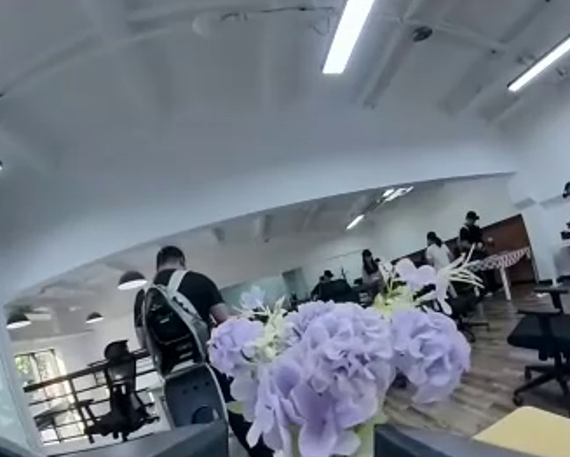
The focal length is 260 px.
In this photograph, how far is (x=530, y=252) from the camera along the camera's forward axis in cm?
422.3

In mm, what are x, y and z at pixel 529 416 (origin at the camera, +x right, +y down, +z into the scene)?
(515, 355, 332)

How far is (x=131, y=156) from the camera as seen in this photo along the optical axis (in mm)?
3276

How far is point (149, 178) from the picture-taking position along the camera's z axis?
10.579 feet

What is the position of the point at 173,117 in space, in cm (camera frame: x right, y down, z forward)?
(-149.0, -154.3, 348.8)

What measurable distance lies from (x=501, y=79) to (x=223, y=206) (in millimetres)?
4825

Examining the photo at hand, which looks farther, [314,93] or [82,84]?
[314,93]

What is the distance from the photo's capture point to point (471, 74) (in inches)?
139.20

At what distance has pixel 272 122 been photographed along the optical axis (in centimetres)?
367.3

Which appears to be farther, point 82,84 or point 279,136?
point 279,136

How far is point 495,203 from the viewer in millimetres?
5025

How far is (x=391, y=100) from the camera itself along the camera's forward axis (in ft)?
13.334

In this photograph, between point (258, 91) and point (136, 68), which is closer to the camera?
point (136, 68)

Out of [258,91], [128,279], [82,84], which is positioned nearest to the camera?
[82,84]

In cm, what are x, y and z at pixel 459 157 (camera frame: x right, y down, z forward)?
(291.6, -132.3, 410.0)

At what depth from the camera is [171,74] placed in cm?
290.9

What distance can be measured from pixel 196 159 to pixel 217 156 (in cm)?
26.7

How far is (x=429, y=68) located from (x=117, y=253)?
16.032 feet

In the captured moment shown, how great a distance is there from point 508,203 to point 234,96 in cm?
556.1

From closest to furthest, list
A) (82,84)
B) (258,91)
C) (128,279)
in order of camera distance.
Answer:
1. (82,84)
2. (258,91)
3. (128,279)

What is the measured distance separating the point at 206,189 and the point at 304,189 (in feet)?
3.999

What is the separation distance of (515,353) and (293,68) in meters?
4.058

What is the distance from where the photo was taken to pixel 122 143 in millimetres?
3299
